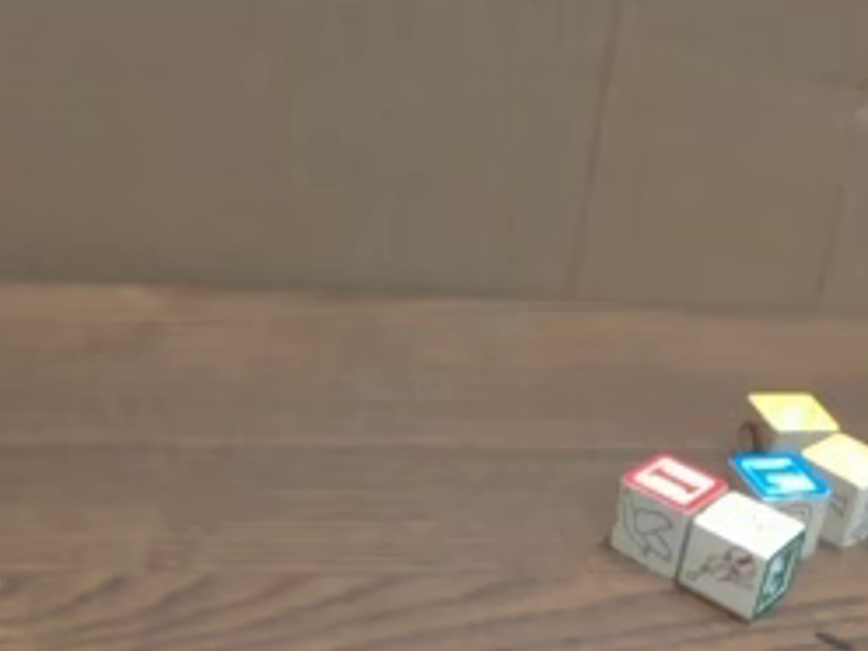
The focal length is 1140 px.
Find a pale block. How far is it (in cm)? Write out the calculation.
Position in the image: (740, 561)
Endpoints: (690, 528), (793, 580)
Apparent size = sqrt((793 - 690)**2 + (580 - 528)**2) = 115 px
Physical size ~ 4.1 cm
Distance = focal length * physical size / apparent size = 1140 * 4.1 / 115 = 40.6 cm
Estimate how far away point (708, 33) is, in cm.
58.0
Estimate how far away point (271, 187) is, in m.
0.596
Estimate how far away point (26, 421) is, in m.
0.474
